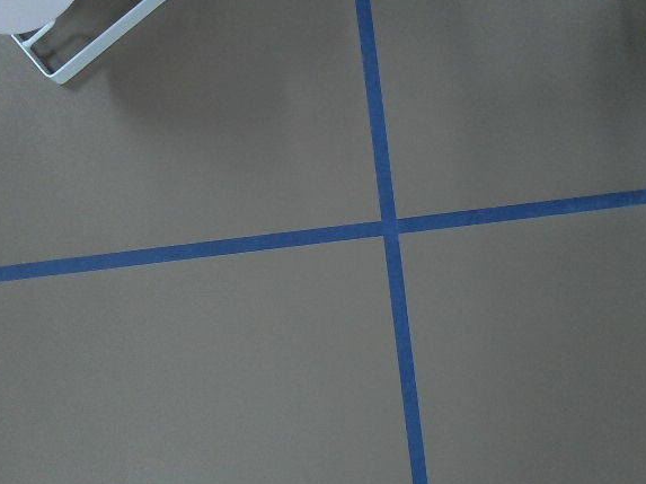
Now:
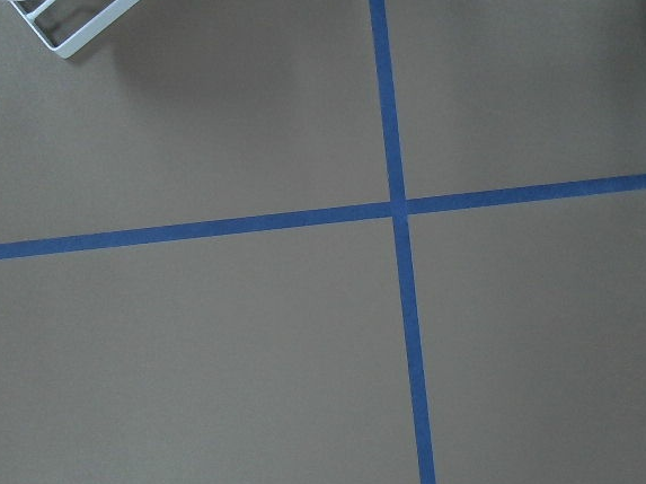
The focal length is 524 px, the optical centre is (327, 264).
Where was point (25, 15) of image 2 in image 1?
[21, 42]
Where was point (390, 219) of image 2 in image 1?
[381, 238]
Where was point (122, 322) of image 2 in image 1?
[119, 342]
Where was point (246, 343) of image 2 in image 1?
[241, 362]
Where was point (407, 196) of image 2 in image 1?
[398, 216]
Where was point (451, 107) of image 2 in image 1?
[440, 128]
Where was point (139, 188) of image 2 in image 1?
[134, 211]
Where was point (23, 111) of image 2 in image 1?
[20, 136]
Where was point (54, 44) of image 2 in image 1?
[50, 71]
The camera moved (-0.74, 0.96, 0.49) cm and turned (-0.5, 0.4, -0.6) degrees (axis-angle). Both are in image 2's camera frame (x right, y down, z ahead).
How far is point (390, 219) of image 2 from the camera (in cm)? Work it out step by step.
In image 1: (381, 238)
Lens distortion: small
With the camera's turn undone = (381, 238) rotated by (0.5, -0.4, 0.6) degrees = (378, 234)
Shift in y = 234 − 219 = 15 px
Pixels from centre = 234 − 264 = -30 px
Depth = (focal length × move down − pixels from centre × move ahead) / shift = (524 × 0.96 − (-30) × 0.49) / 15 = (503.04 − (-14.7)) / 15 = 517.74 / 15 = 34.5 cm
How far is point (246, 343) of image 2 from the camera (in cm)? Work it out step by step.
In image 1: (241, 362)
Lens distortion: small
With the camera's turn undone = (241, 362) rotated by (0.5, -0.4, 0.6) degrees = (236, 356)
Shift in y = 356 − 343 = 13 px
Pixels from centre = 356 − 264 = 92 px
Depth = (focal length × move down − pixels from centre × move ahead) / shift = (524 × 0.96 − 92 × 0.49) / 13 = (503.04 − 45.08) / 13 = 457.96 / 13 = 35.2 cm
